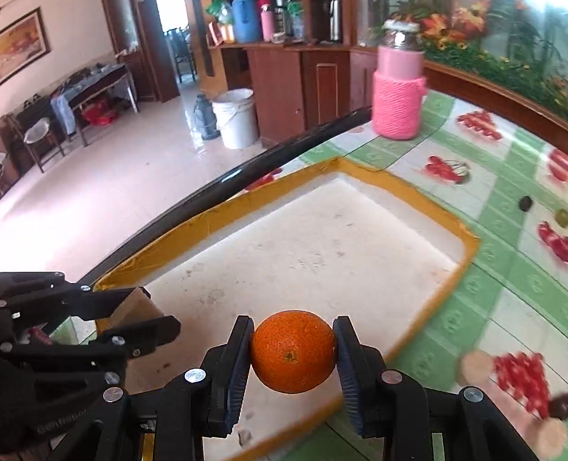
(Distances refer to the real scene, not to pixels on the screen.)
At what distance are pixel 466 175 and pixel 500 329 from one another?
8.96 inches

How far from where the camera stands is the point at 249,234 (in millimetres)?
276

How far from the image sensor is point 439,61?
89.1 cm

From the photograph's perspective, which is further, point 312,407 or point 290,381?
point 312,407

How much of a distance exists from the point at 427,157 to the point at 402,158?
0.044m

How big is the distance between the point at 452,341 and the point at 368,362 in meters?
0.153

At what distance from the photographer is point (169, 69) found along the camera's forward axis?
301.8cm

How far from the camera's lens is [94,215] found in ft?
5.399

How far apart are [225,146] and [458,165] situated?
186.4cm

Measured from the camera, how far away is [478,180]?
0.316m

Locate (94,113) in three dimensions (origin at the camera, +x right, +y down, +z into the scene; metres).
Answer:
(-2.612, -1.679, 2.969)

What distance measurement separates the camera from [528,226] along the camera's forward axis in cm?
24.9

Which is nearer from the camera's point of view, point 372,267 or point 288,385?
point 288,385

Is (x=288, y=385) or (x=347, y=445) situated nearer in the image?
(x=288, y=385)

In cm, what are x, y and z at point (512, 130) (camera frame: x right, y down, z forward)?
(40.5, -19.1, 35.1)

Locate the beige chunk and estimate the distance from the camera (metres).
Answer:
[136, 307], 0.146 metres

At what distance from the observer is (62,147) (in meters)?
2.729

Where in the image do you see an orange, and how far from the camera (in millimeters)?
(293,357), 93 millimeters

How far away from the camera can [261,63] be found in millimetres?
1380
